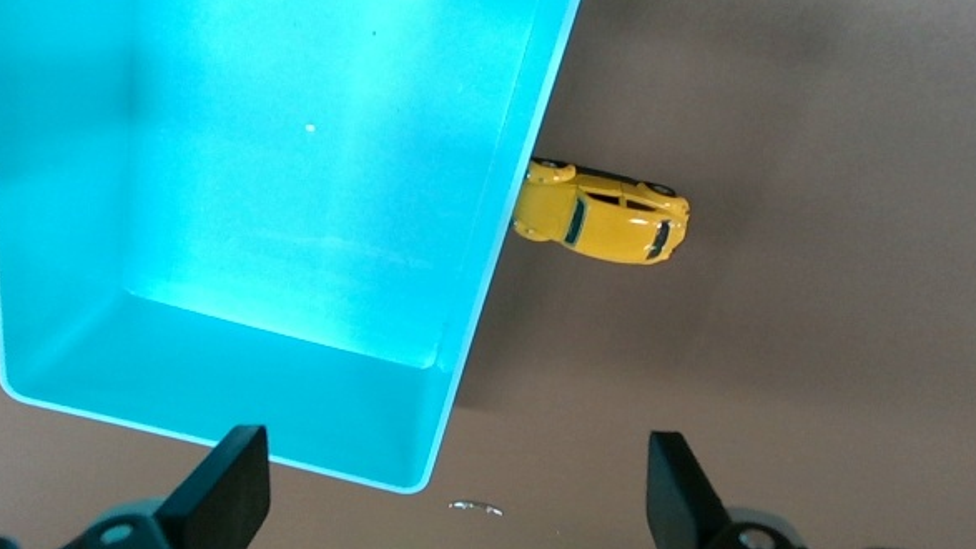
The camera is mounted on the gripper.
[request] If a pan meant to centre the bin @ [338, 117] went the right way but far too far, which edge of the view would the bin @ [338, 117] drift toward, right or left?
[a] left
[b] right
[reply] b
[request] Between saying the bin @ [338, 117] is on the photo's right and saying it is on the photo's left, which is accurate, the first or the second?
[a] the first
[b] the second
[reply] b
